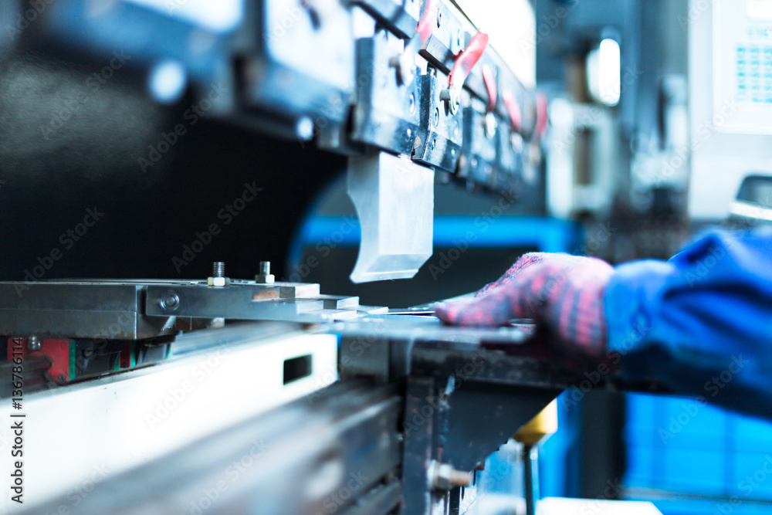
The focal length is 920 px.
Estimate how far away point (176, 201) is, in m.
1.55
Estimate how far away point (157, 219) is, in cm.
149.7
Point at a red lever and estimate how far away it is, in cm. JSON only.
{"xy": [467, 61], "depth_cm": 114.2}
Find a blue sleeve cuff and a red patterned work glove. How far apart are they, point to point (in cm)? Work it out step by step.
Blue sleeve cuff: pixel (634, 303), depth ≈ 78.7 cm
Red patterned work glove: pixel (543, 299), depth ≈ 84.6 cm
Difference across the image ≈ 6.8 cm
Depth difference = 84.6 − 78.7 = 5.9 cm
Distance = √(difference across the image² + depth difference²) = √(6.8² + 5.9²) = 9.0 cm
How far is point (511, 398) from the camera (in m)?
0.92
